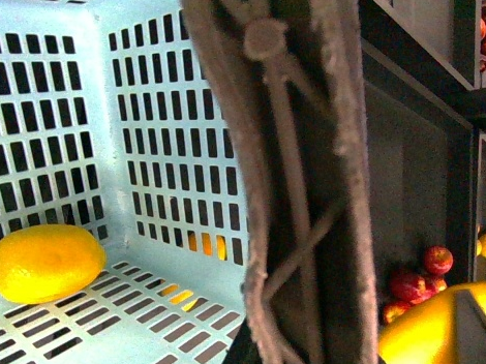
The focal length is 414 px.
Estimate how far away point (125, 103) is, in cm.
32.1
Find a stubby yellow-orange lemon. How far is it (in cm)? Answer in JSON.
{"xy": [47, 263], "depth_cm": 27.4}
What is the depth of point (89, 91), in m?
0.322
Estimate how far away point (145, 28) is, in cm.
28.5
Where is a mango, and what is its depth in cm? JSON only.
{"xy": [437, 336], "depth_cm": 22.2}
